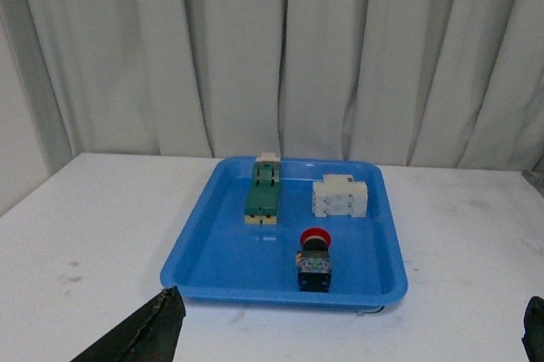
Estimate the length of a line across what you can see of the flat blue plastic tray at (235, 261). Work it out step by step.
Actual span ≈ 25.7 cm
Opposite edges: (186, 225), (397, 239)
Span in pixels = √((397 − 186)² + (239 − 225)²) = 211 px
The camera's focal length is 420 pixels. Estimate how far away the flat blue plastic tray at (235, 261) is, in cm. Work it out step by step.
Distance from the camera = focal length × actual span / span in pixels = 420 × 25.7 / 211 = 51.2 cm
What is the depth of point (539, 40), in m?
0.602
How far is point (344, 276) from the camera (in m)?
0.494
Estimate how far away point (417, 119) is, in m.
0.701
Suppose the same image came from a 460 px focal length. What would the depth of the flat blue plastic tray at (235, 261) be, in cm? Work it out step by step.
Distance from the camera = focal length × actual span / span in pixels = 460 × 25.7 / 211 = 56.0 cm
